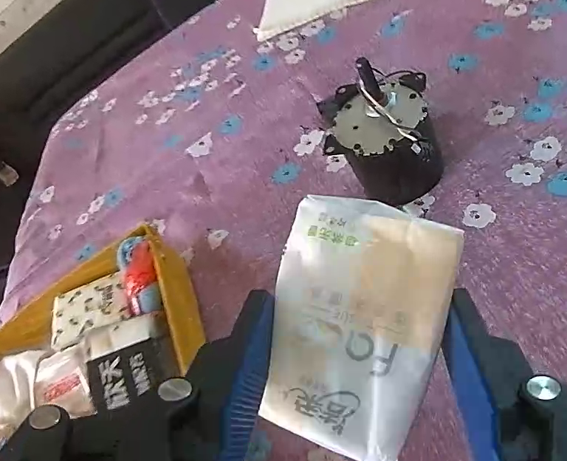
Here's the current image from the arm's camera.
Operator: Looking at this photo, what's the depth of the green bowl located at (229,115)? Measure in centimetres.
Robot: No green bowl visible
